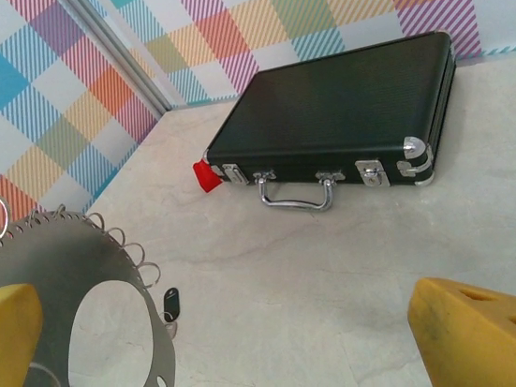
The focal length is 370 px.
Prompt: In the camera's view, which way, right or left, should the handle be pushed to move it toward the gripper?
Response: left

Prompt: Were the black case @ (356, 115) exchanged with an item placed at the very middle of the picture, in which direction, right or left, would the black case @ (356, 115) be carried?
Response: left

Prompt: Is the pixel column number of the black case @ (356, 115) higher than that of the image's centre column?
Response: yes

